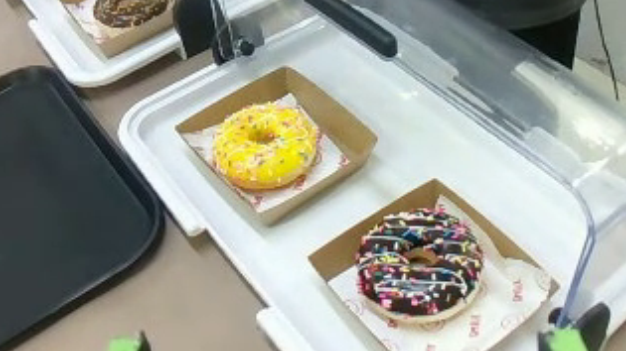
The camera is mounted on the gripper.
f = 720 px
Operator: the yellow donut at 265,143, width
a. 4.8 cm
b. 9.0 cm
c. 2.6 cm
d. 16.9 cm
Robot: b.
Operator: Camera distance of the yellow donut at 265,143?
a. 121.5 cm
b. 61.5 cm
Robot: b.
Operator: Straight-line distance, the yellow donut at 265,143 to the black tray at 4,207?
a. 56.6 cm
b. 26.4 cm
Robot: b.
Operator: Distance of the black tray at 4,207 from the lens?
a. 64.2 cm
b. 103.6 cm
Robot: a.
